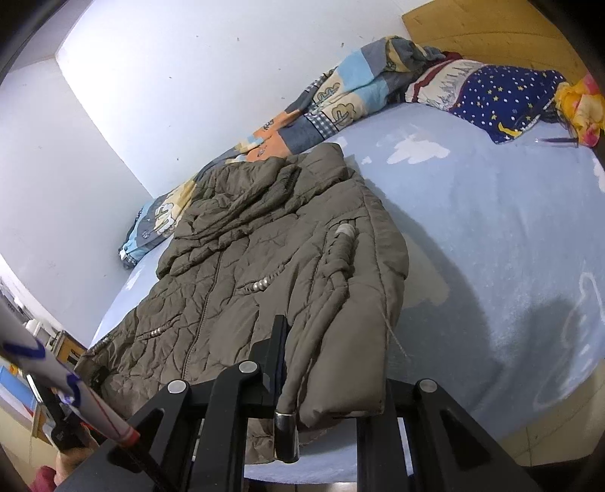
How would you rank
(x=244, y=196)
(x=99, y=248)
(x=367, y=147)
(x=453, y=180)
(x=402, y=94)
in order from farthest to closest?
(x=99, y=248) > (x=402, y=94) > (x=367, y=147) > (x=244, y=196) > (x=453, y=180)

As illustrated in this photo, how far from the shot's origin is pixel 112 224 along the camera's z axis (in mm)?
1005

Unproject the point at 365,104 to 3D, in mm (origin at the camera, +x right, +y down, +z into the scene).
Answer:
(227, -531, 632)

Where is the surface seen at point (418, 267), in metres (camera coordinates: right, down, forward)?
(0.124, 0.006, 0.217)

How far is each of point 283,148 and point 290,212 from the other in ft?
1.525

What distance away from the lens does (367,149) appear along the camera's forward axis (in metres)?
0.482

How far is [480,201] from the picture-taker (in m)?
0.218

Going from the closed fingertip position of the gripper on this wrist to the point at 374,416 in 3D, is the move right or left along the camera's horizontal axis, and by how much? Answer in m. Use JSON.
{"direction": "right", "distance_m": 0.021}

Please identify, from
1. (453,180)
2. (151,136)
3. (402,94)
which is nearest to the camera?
(453,180)

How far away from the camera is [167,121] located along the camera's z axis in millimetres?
1038

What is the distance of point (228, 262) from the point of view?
36.8 cm

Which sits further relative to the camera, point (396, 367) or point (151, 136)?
point (151, 136)

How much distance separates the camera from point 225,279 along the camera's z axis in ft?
1.104

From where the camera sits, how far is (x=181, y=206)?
89.6 cm

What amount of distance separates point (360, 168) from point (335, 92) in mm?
462

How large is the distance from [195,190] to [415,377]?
1.868 ft

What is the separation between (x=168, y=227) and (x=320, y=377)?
106.9cm

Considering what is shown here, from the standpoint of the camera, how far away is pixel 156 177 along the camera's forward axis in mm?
1280

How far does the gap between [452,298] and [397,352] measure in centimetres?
7.0

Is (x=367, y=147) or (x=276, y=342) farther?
(x=367, y=147)

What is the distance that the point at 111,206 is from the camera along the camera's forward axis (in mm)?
1021

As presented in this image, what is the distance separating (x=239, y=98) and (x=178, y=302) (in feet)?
3.776

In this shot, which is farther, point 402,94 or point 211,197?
point 402,94

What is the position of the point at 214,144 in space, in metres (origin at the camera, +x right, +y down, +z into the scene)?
(-0.490, -0.686, 1.173)

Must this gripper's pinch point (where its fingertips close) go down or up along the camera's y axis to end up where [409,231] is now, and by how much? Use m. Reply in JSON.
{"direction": "up", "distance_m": 0.072}

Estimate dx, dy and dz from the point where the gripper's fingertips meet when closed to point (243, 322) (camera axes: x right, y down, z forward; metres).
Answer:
(-0.063, 0.032, 0.122)

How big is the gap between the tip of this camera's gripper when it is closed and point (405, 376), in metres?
0.105
